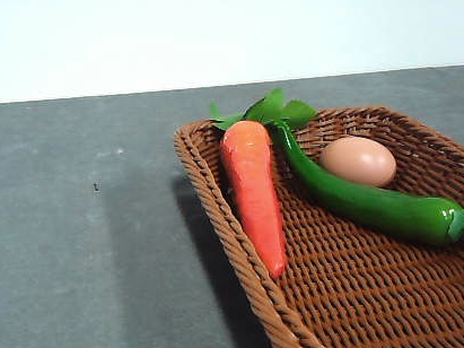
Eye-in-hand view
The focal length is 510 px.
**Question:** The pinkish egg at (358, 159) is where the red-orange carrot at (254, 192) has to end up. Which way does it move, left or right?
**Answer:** right

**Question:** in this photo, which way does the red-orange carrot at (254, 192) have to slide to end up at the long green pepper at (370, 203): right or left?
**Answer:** right

